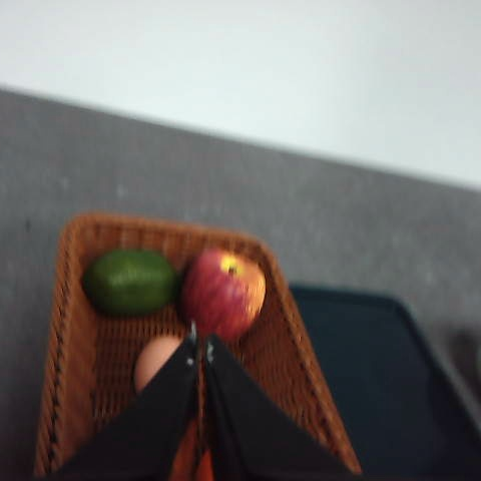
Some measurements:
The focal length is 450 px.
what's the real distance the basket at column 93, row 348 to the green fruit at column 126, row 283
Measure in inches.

2.3

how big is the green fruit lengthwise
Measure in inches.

3.0

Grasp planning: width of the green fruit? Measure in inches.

2.1

